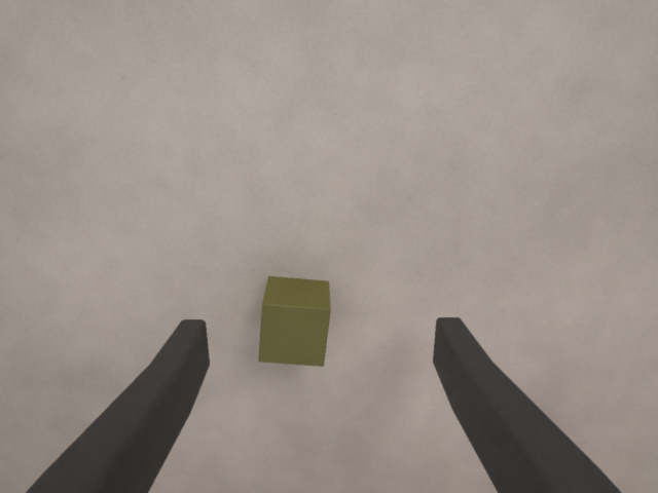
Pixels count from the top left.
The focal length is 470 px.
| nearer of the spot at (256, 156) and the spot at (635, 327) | the spot at (256, 156) |
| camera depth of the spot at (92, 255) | 6.7 inches |
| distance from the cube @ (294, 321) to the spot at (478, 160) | 3.3 inches |
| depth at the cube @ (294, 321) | 6.1 inches |
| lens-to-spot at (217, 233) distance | 6.6 inches |
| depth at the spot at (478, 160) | 6.3 inches |
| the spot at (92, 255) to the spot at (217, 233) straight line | 1.8 inches |
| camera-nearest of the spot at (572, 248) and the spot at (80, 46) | the spot at (80, 46) |
